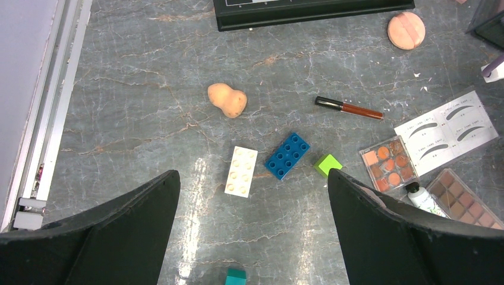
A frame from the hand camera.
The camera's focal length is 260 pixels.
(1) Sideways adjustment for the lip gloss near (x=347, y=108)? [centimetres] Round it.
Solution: I'd say 14 cm right.
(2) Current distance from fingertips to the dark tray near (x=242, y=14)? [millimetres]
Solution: roughly 283 mm
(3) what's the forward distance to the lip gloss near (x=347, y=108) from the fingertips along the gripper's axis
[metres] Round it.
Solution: Close to 0.19 m.
